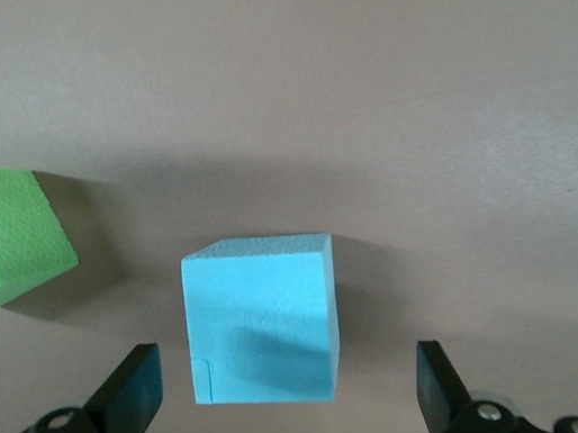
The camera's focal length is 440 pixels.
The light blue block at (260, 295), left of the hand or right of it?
For the light blue block at (260, 295), it's left.

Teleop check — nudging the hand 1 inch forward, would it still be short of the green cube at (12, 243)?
Yes

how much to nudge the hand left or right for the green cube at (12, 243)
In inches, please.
5.3 inches left to line up with the green cube at (12, 243).

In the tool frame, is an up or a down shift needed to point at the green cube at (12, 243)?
In the gripper frame, the vertical direction toward the green cube at (12, 243) is up.

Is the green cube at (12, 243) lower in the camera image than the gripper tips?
No.

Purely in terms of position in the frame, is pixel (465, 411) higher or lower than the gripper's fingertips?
In the frame, pixel (465, 411) appears lower than the gripper's fingertips.

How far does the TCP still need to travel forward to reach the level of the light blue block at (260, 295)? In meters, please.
About 0.011 meters along the axis.

